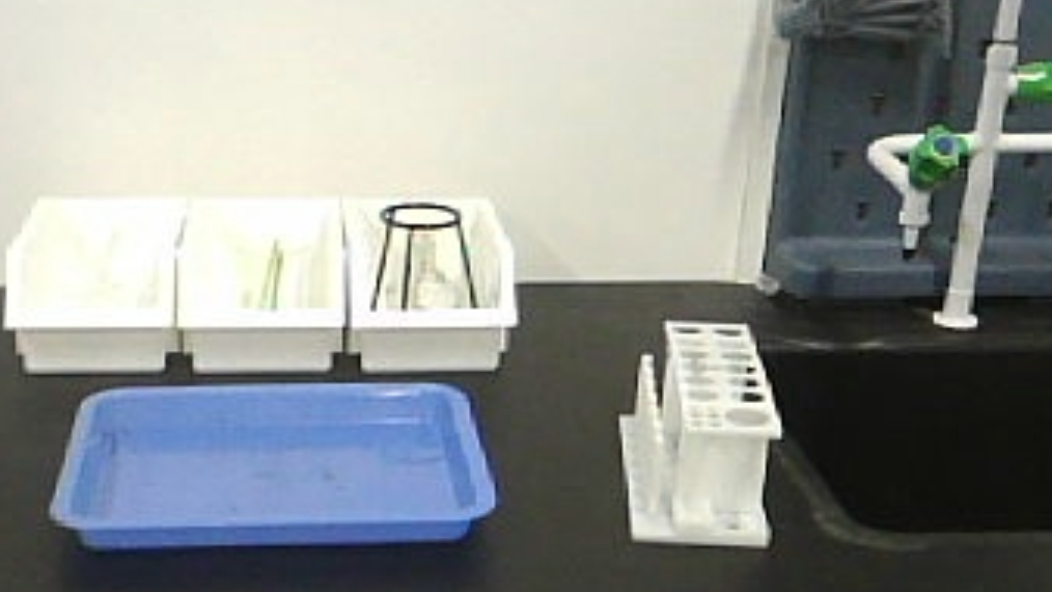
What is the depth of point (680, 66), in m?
1.624
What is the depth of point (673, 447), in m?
1.173
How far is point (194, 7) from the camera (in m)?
1.593
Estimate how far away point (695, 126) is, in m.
1.651
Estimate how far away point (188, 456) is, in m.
1.293
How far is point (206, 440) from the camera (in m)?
1.300
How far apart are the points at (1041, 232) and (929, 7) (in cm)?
29.0
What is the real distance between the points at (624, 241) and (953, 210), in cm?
34.1
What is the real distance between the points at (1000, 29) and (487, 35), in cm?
51.0
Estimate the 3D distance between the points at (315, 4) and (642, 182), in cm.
39.9
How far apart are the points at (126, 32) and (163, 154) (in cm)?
12.9
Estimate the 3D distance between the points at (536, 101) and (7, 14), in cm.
56.2
